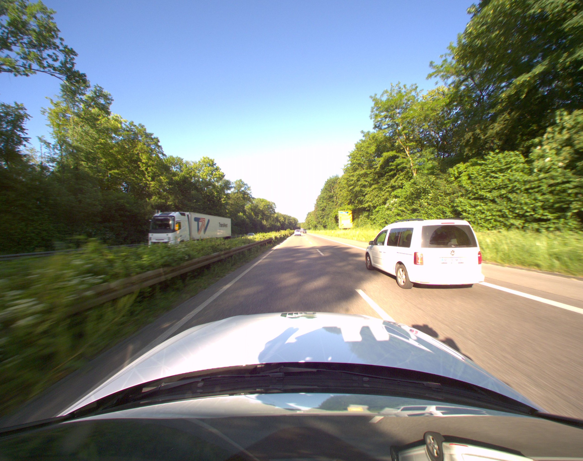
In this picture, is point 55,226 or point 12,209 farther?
point 55,226

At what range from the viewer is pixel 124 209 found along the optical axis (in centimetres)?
2399

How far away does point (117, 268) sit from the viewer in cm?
373

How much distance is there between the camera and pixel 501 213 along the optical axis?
12522 millimetres

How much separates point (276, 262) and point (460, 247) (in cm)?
769

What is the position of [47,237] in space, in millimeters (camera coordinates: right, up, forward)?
(-18674, -597, 16394)

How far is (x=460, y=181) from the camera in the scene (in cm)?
1713

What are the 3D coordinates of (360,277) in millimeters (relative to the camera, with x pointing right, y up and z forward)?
(2130, -1556, 7153)

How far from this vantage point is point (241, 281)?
661 centimetres

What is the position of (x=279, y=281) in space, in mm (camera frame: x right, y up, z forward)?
(-507, -1573, 6726)

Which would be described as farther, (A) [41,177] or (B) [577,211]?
(A) [41,177]

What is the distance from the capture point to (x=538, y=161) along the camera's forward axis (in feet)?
35.0

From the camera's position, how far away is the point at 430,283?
4.51 meters

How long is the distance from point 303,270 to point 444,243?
4.99 meters

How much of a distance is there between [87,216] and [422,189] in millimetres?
32094

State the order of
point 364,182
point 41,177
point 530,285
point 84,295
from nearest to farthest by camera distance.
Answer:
point 84,295, point 530,285, point 41,177, point 364,182

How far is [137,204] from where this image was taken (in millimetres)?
30364

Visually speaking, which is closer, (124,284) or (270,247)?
(124,284)

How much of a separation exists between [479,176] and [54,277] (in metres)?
19.8

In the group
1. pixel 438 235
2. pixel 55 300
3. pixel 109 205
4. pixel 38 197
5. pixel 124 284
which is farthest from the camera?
pixel 109 205

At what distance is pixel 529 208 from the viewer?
1104 cm

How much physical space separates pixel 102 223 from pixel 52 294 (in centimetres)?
2684

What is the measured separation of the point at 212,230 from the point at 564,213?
96.2ft
